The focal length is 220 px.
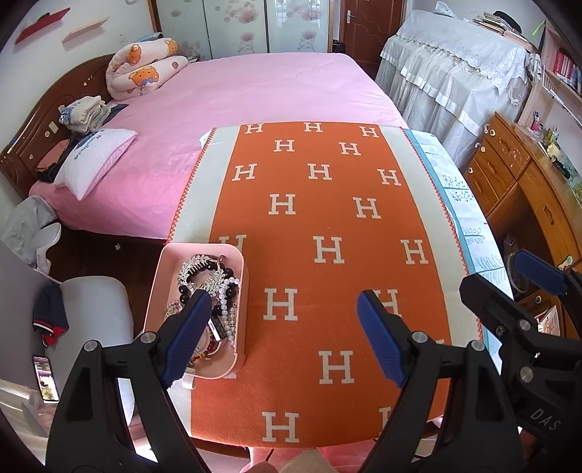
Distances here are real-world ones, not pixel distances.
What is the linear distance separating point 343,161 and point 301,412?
0.499 meters

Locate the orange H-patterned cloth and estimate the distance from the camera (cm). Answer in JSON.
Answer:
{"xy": [327, 218], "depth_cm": 40.4}

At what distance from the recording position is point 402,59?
150.2cm

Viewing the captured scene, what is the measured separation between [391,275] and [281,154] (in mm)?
363

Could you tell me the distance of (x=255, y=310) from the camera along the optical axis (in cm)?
31.4

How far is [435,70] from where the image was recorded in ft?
3.554

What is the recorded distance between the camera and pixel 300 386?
0.816 feet

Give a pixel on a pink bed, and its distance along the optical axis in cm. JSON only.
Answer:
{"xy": [254, 91], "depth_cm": 110.4}

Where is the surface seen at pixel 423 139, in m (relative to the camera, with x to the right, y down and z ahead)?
(0.438, -0.287, 0.574)

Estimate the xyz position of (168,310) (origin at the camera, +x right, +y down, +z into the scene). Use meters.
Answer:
(-0.177, 0.122, 0.289)

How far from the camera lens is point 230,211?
16.45 inches

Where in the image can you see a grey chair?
(98, 309)

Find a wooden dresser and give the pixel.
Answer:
[527,181]

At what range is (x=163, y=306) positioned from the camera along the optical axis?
284 mm

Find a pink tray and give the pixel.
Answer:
(242, 276)

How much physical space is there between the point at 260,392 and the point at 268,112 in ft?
3.351

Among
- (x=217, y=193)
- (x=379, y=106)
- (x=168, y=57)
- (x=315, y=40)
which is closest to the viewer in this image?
(x=217, y=193)

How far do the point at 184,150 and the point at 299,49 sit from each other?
3.064 m

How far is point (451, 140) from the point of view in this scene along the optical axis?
114.3 cm

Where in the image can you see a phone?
(45, 378)

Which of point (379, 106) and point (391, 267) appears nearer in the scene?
point (391, 267)

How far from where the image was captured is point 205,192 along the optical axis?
0.450 metres
